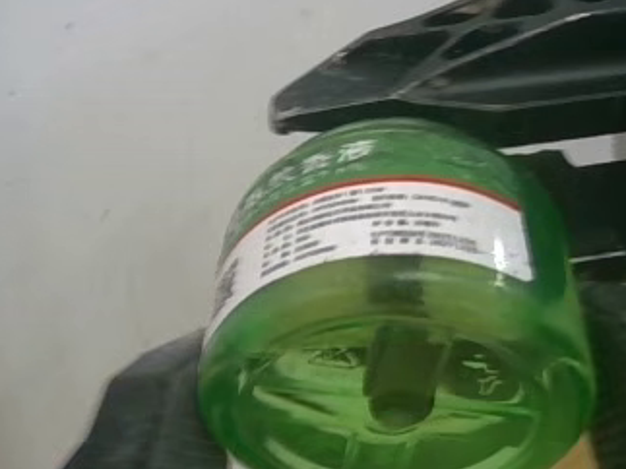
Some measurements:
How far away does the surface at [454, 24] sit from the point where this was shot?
100 mm
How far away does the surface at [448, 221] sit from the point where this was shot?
79 mm
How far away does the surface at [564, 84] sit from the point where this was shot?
94 mm
